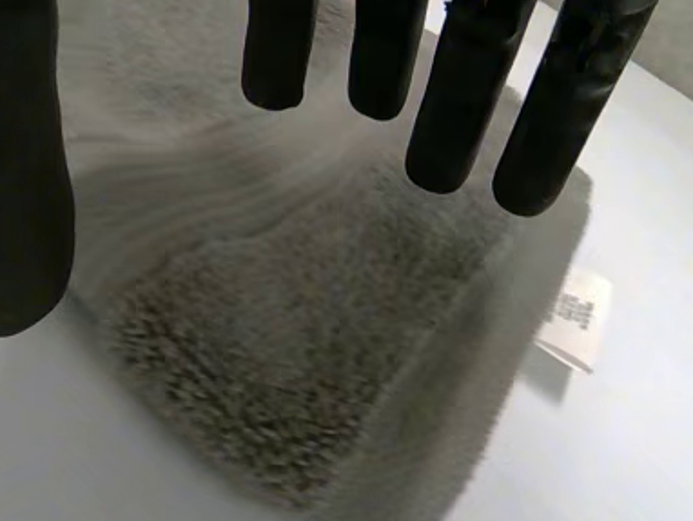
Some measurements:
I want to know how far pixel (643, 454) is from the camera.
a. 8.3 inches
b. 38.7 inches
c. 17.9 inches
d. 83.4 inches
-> a
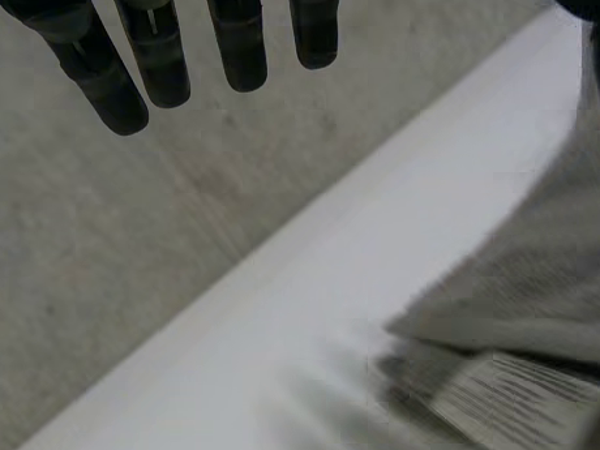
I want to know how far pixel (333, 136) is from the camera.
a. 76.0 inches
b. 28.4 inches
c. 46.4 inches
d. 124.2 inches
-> b
